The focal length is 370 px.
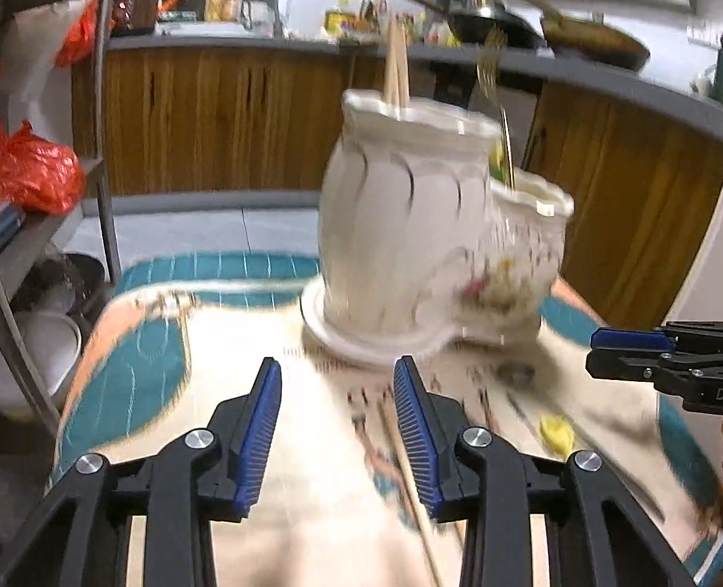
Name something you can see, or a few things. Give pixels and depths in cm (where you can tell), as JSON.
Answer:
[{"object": "patterned tablecloth", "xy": [139, 366], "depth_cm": 18.9}, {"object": "gold fork", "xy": [491, 74]}, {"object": "white ceramic utensil holder", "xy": [424, 238], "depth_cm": 16.9}]

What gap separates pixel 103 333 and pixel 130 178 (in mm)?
1469

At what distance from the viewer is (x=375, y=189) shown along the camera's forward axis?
0.540 ft

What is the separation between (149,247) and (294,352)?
1.263 metres

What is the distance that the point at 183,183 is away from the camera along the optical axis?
1.431 meters

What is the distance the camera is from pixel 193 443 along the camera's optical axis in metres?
0.073

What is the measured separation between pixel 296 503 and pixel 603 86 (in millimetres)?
650

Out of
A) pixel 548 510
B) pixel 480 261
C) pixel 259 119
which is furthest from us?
pixel 259 119

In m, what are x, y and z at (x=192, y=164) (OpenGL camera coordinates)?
(-0.708, 0.546, -1.401)

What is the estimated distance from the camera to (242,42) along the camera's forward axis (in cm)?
116.9

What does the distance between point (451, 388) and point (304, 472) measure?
0.109 m

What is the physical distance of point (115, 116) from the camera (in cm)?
114.6

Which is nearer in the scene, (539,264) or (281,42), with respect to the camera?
(539,264)

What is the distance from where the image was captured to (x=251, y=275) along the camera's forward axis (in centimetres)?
27.1

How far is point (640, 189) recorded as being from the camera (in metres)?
0.438

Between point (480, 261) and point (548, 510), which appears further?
point (480, 261)

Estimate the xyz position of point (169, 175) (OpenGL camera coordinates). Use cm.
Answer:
(-81.2, 50.0, -138.8)

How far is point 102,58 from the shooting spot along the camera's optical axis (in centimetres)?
54.1
